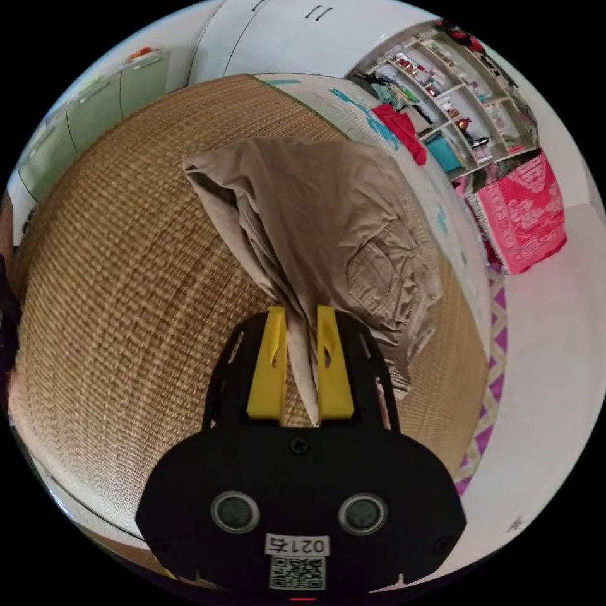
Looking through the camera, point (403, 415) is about 462mm away.
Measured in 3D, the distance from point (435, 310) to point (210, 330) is 728mm.
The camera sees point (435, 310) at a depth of 590mm.
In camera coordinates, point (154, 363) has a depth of 179mm.
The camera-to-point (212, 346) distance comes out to 223mm.
